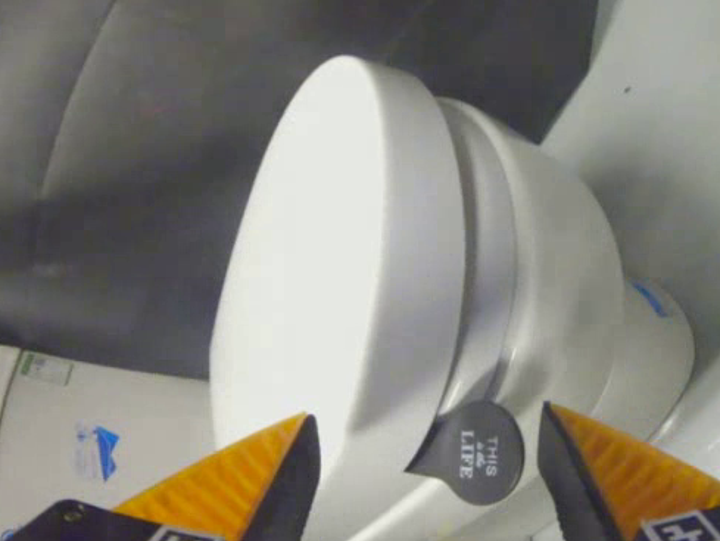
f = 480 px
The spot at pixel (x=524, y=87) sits 71 centimetres from the camera.
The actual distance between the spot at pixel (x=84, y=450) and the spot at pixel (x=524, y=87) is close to 85 centimetres.
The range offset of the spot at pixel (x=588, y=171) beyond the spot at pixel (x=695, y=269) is 20 centimetres.
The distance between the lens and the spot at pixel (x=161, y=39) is 54 centimetres.
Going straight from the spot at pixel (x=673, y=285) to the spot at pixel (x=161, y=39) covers 78 centimetres.
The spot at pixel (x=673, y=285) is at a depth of 54 centimetres.
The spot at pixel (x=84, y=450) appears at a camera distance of 43 centimetres.
